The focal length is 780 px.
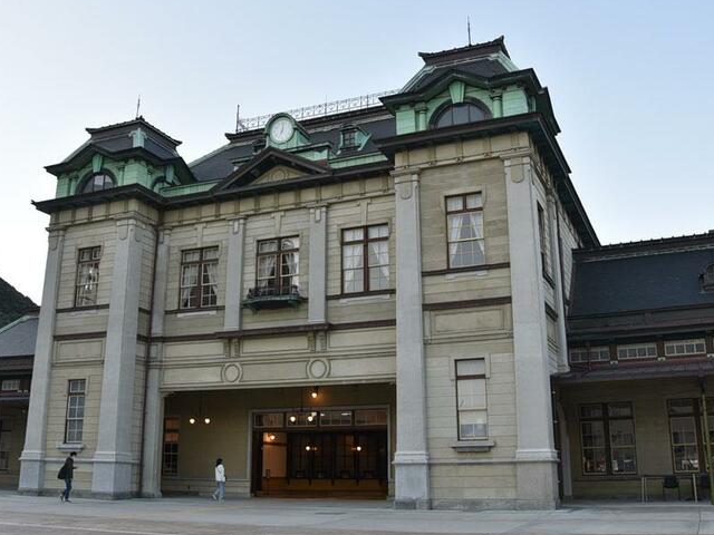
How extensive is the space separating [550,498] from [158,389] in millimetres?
13794

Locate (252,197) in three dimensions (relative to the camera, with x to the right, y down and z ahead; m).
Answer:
(-3.65, -2.44, 27.14)

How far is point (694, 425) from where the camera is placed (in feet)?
78.3

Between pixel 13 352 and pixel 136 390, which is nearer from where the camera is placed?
pixel 136 390

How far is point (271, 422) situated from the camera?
28.7 meters

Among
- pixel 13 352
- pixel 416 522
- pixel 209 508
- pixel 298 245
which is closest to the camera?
pixel 416 522

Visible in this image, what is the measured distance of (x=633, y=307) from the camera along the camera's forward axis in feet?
85.8

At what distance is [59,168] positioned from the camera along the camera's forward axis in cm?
2918

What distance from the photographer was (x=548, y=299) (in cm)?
2357

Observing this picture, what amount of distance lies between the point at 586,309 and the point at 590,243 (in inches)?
318

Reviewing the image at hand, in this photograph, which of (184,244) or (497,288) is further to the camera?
(184,244)

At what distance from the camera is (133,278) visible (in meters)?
26.9

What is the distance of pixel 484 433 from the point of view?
21.2 m

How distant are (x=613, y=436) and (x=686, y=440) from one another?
83.7 inches

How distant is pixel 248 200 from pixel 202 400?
7.91m

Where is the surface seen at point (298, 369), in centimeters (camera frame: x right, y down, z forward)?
(-188, 327, 2494)

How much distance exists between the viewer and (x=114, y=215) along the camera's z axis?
27.7m

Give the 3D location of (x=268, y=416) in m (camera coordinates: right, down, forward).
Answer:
(-3.28, 5.50, 28.75)

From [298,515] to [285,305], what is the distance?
771cm

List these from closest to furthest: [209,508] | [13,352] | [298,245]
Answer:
1. [209,508]
2. [298,245]
3. [13,352]

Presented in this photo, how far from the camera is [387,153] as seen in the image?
24.3 meters

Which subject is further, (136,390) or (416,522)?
(136,390)

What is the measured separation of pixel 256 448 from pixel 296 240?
8.12 m
